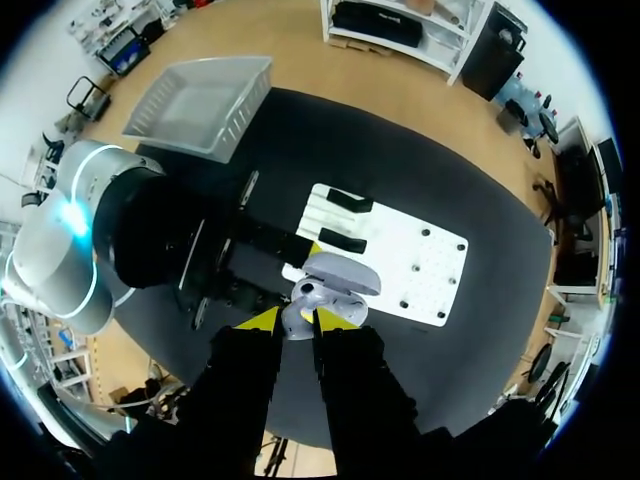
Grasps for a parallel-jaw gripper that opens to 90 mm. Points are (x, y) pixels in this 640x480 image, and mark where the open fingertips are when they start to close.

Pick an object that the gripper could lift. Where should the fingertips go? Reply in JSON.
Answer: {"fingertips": [[344, 216], [352, 191]]}

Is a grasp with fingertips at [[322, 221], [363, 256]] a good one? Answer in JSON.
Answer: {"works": true}

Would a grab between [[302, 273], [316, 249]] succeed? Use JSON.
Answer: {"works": false, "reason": "misses"}

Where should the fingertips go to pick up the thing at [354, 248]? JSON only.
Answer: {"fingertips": [[336, 255], [345, 229]]}

